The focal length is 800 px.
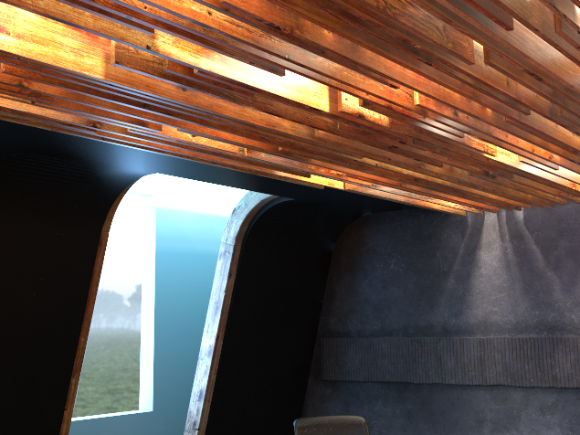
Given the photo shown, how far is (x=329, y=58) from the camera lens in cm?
320

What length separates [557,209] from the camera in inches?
299

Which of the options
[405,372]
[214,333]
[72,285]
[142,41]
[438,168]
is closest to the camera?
[142,41]

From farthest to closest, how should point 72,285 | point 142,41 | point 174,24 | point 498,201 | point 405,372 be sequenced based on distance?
point 405,372 > point 498,201 > point 72,285 > point 142,41 > point 174,24

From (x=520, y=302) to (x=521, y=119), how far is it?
385 cm

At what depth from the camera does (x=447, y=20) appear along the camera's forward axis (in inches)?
111

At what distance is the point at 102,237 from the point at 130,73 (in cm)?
320

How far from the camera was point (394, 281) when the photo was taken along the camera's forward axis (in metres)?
8.58

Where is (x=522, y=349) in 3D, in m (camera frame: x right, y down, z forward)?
(2.18, 1.22, 7.66)

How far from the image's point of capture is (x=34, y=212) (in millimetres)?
5931

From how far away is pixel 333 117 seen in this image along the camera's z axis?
418 centimetres

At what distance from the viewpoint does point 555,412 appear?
745cm

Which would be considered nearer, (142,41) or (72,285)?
(142,41)

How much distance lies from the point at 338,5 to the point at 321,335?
22.1 feet

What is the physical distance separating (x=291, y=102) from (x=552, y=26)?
1316mm

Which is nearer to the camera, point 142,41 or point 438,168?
point 142,41

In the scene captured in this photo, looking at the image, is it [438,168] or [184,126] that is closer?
[184,126]

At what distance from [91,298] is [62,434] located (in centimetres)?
110

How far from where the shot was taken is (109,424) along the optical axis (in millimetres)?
7899

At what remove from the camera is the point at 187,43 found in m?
3.23

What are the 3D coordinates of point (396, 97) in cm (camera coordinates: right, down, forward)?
(52, -59, 390)

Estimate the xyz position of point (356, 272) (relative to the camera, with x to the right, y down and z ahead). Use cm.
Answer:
(73, 60, 887)

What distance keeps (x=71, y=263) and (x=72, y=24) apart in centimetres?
380
